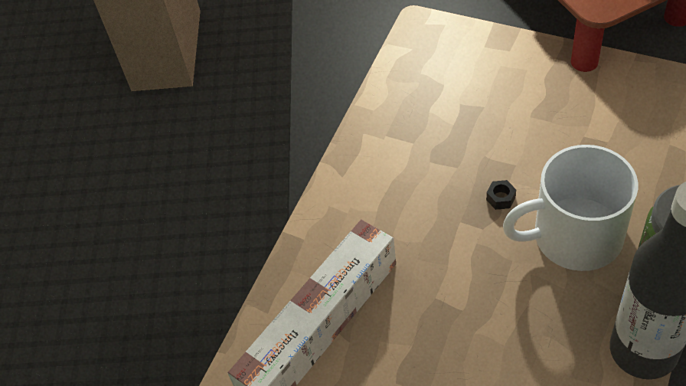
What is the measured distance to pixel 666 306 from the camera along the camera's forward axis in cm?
71.3

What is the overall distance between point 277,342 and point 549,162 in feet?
0.97

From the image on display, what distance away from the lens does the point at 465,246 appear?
0.91m

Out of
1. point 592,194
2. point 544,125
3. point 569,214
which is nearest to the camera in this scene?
point 569,214

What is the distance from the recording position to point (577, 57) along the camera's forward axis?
1.02 metres

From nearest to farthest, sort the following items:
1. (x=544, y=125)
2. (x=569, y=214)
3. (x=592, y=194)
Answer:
(x=569, y=214) → (x=592, y=194) → (x=544, y=125)

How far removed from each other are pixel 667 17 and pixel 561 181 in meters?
0.29

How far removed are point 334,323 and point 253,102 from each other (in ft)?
4.90

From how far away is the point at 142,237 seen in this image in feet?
6.83

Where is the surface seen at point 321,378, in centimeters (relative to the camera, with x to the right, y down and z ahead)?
(-1.9, 16.8, 84.5)

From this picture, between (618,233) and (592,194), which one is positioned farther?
(592,194)

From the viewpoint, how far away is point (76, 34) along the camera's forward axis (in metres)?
2.49

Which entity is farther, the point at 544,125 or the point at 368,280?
the point at 544,125

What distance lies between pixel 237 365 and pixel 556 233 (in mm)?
311

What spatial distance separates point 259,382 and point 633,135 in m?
0.47

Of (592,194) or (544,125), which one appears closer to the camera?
(592,194)

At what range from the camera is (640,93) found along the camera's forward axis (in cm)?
100.5

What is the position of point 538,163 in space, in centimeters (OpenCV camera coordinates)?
(20.2, -3.0, 96.3)

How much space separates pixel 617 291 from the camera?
0.87 metres

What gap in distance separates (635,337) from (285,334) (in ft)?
0.97

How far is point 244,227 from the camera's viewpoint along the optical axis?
81.54 inches

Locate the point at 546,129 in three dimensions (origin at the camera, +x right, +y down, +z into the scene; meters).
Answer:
(0.215, -0.067, 0.988)

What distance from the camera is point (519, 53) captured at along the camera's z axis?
105.6cm
